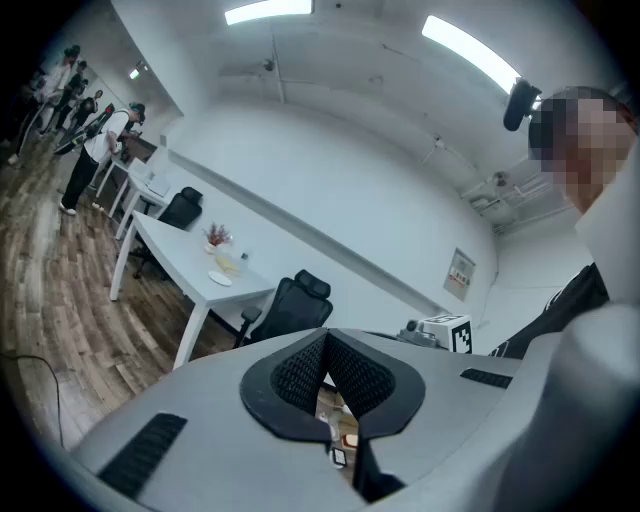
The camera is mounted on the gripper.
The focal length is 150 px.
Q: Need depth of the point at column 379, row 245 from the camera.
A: 147 cm.
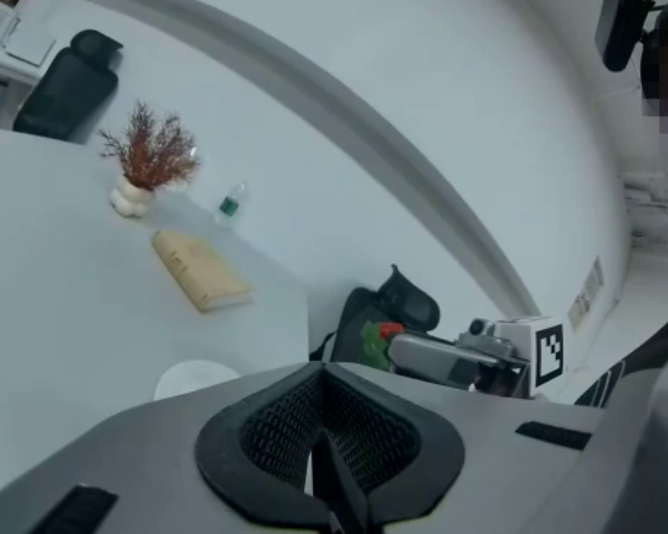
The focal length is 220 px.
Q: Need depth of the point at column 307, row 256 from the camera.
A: 95 cm.
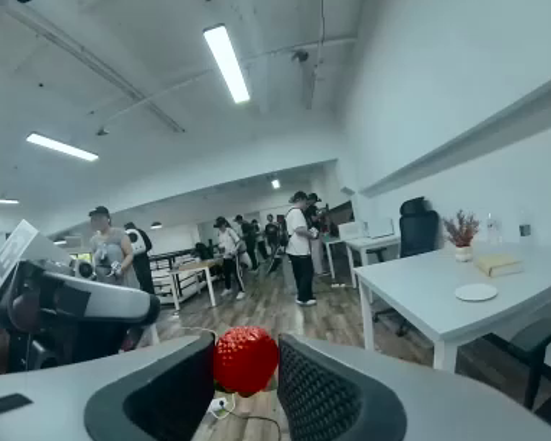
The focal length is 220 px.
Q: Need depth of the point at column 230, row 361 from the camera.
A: 9 cm.
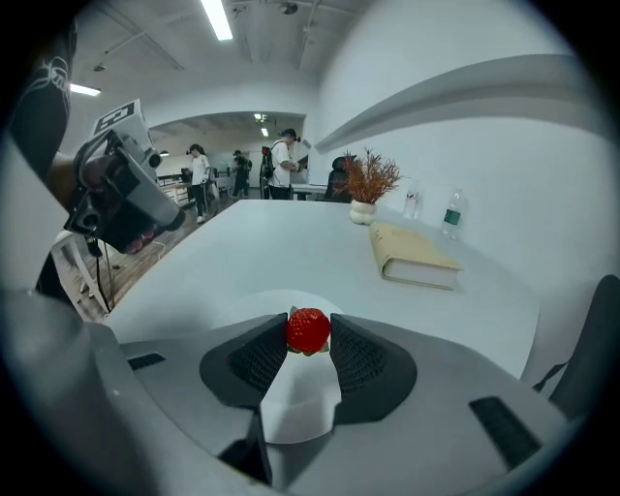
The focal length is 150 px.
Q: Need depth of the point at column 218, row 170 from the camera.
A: 380 cm.
